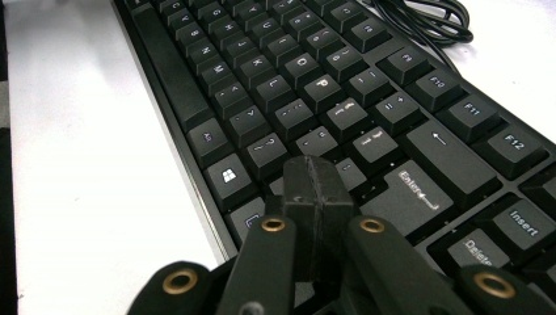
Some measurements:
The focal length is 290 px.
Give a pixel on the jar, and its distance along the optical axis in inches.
I'd need a view that shows the jar, and this one doesn't.

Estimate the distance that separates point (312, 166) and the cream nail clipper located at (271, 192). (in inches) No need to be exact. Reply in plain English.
I can't find the cream nail clipper in this picture.

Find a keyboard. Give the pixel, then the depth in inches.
(295, 72), 6 inches

